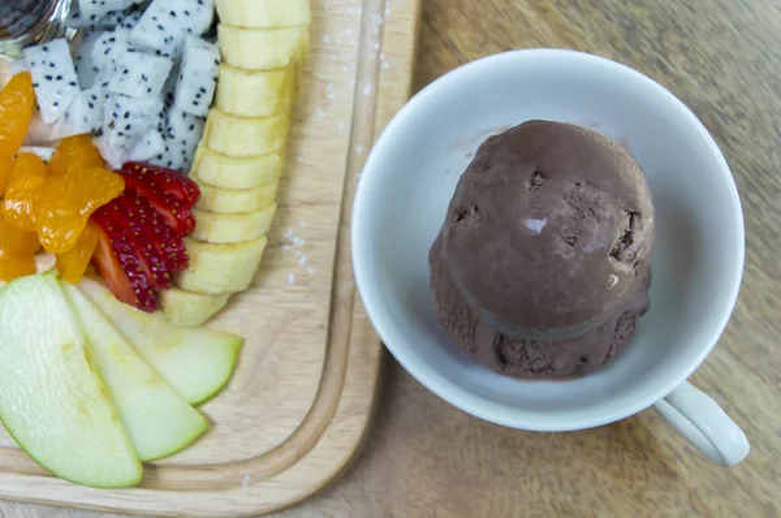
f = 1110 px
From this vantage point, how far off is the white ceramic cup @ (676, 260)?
33.0 cm.
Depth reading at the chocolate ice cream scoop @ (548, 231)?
29.1 cm.
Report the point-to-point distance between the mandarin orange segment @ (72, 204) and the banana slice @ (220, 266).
5.3 cm.
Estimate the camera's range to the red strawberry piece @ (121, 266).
36.8 cm.
